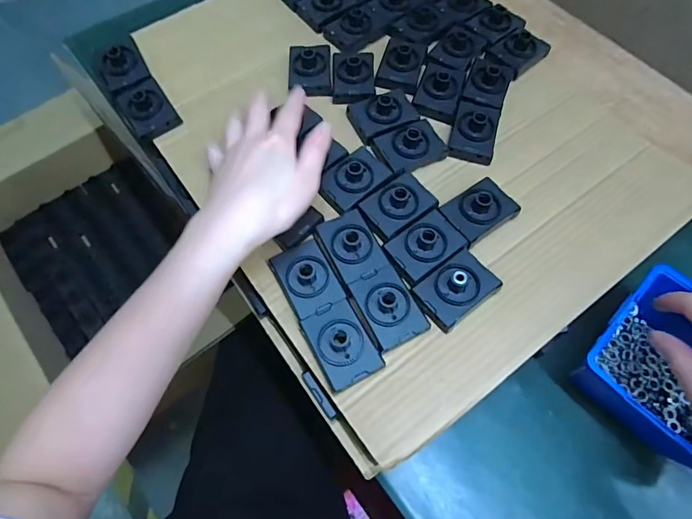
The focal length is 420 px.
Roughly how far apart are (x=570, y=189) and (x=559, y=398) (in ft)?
0.599

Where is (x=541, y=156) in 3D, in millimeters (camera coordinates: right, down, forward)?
(185, -97, 399)

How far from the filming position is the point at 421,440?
286mm

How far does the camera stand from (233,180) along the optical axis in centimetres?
29.4

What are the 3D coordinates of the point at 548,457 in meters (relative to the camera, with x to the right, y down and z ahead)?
(0.157, 0.153, 0.327)

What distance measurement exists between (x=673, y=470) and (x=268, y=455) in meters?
0.450

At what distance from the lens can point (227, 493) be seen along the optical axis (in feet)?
1.740

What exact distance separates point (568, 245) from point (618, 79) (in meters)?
0.249

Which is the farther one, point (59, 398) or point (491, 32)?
point (491, 32)

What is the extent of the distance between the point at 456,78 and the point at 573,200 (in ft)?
0.534

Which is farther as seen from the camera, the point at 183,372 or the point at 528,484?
the point at 183,372

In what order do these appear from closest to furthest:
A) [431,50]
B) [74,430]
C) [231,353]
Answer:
[74,430]
[431,50]
[231,353]

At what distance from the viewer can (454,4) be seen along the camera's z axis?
18.24 inches

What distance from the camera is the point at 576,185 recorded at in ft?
1.260

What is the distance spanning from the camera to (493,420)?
0.337 metres

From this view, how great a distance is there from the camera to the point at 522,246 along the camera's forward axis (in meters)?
0.357

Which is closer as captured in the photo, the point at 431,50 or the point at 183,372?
the point at 431,50

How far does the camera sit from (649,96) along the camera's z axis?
45.7 cm

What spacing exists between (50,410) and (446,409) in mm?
259

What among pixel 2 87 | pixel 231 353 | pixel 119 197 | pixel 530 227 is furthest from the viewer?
pixel 2 87

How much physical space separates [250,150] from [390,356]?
7.23 inches

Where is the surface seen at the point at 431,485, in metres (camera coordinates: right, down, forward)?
(0.066, 0.173, 0.323)

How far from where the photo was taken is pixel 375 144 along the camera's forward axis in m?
0.384
